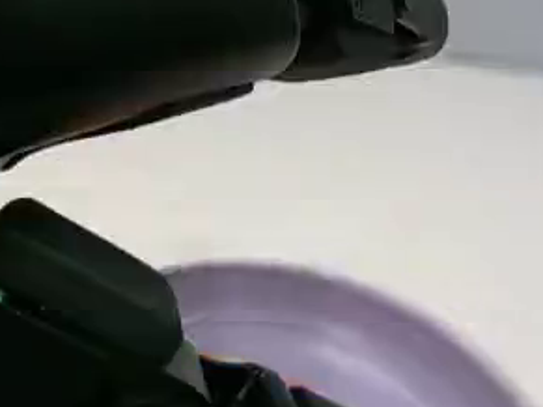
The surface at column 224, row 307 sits 0.266 meters from the camera.
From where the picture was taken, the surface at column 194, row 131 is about 0.367 meters away.
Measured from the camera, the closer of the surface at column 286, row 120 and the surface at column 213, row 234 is the surface at column 213, row 234.
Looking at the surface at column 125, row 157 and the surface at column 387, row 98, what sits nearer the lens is the surface at column 125, row 157.
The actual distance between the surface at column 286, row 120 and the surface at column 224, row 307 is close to 0.144 meters.
